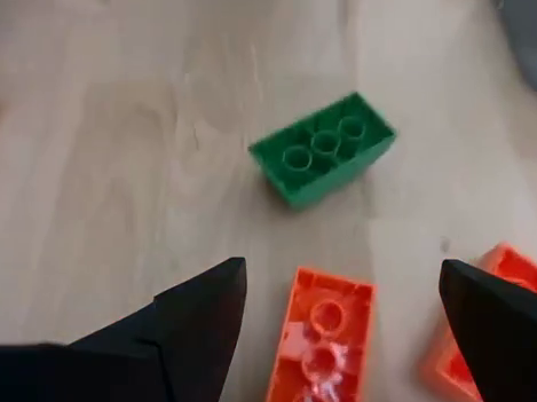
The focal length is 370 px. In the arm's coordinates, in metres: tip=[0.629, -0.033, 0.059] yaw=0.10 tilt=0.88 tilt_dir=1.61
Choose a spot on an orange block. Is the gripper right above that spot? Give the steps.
Orange block: pixel (322, 345)
Spot straight below the gripper: (333, 302)
Gap right in the image ≈ -0.005 m
Gap up in the image ≈ -0.016 m
Image right, in the arm's axes = (cos(yaw), sin(yaw)) = (cos(0.10), sin(0.10)) = (0.995, 0.100)
Image up, in the arm's axes = (-sin(yaw), cos(yaw)) = (-0.100, 0.995)
Move = gap right × image right + gap up × image up = -0.005 × (0.995, 0.100) + (-0.016) × (-0.100, 0.995) = (-0.003, -0.016) m
New position = tip + move = (0.629, -0.033) + (-0.003, -0.016) = (0.626, -0.049) m
Length of the move = √((-0.003)² + (-0.016)²) = 0.016 m
Lined up (within 0.02 m)? 0.016 < 0.02, so yes
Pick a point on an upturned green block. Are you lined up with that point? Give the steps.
Upturned green block: pixel (322, 150)
Spot straight below the gripper: (333, 302)
Gap right in the image ≈ -0.004 m
Gap up in the image ≈ 0.072 m
Image right, in the arm's axes = (cos(yaw), sin(yaw)) = (cos(0.10), sin(0.10)) = (0.995, 0.100)
Image up, in the arm's axes = (-sin(yaw), cos(yaw)) = (-0.100, 0.995)
Move = gap right × image right + gap up × image up = -0.004 × (0.995, 0.100) + 0.072 × (-0.100, 0.995) = (-0.011, 0.071) m
New position = tip + move = (0.629, -0.033) + (-0.011, 0.071) = (0.618, 0.038) m
Length of the move = √((-0.011)² + 0.071²) = 0.072 m
Lined up (within 0.02 m)? 0.072 ≥ 0.02, so no
